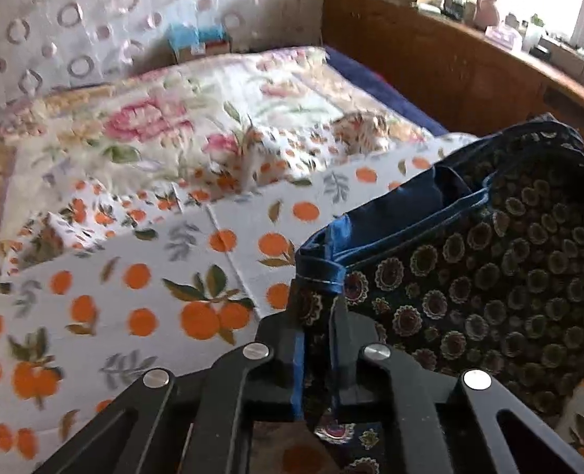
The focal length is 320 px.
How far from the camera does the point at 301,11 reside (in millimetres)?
1665

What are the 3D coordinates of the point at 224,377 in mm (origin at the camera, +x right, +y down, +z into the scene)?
(-16, 34, 72)

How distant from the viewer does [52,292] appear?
0.633 ft

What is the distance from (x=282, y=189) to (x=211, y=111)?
71.6 cm

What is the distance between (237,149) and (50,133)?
2.066 feet

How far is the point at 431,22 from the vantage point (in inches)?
46.01

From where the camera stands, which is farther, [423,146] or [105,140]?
[105,140]

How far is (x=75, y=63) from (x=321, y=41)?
5.106 feet

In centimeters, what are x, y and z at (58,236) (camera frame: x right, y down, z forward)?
(-39.6, 0.8, 44.3)

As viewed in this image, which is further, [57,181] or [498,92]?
[498,92]

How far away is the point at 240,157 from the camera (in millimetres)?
739

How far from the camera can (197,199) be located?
643 mm

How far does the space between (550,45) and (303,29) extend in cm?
148.2

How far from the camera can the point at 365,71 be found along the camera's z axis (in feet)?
3.71

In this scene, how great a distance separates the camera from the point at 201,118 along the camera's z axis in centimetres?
85.0

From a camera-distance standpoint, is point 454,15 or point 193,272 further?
point 454,15

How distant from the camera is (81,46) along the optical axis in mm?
1219

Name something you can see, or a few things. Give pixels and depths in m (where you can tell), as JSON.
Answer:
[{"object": "wooden cabinet", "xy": [456, 69], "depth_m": 1.188}, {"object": "dark navy garment", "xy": [483, 273]}, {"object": "floral quilt", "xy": [179, 120], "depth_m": 0.840}, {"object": "orange-print white sheet", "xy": [142, 277], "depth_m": 0.212}]
